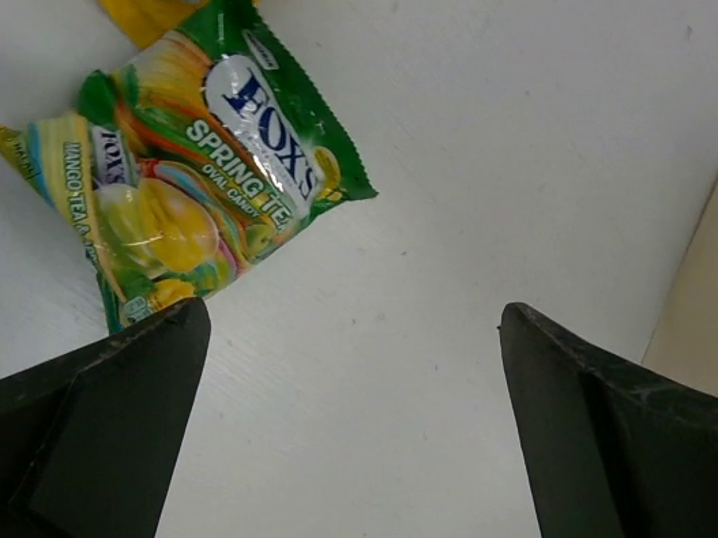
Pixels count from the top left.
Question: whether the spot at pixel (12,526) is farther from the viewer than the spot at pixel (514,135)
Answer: no

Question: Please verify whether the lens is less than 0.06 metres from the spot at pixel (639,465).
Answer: no

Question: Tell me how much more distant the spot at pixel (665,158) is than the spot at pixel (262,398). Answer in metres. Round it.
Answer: 0.09 metres, approximately.

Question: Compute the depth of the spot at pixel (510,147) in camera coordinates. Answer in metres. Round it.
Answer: I'd estimate 0.36 metres.

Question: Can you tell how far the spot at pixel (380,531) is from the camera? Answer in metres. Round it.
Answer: Close to 0.41 metres.

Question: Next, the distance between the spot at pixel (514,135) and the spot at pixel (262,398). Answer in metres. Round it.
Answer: approx 0.24 metres

